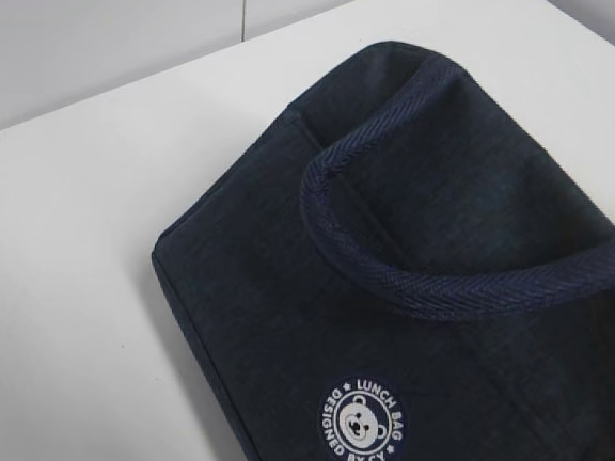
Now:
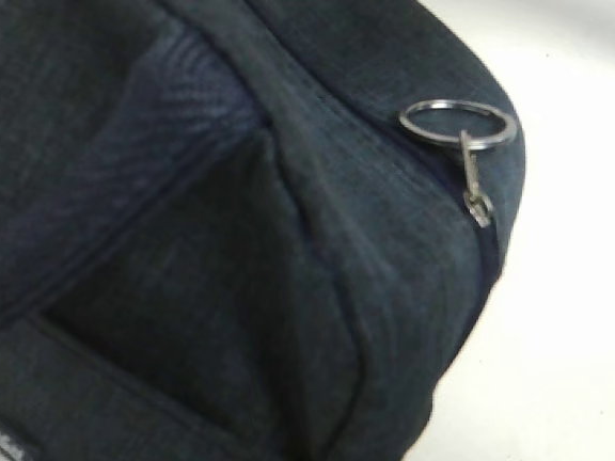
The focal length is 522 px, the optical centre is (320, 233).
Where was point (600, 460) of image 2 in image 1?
out of view
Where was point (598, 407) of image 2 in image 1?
out of view
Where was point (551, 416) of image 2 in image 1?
out of view
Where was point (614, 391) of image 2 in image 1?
out of view
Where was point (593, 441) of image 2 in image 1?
out of view
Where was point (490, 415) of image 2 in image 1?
out of view
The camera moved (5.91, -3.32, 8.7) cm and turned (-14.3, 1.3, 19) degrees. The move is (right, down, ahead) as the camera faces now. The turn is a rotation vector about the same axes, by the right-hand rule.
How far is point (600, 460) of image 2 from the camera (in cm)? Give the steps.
Match in image 1: out of view, so can't triangulate
Depth ≈ 29.0 cm
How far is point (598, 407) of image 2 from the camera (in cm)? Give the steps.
Match in image 1: out of view, so can't triangulate
Depth ≈ 29.4 cm
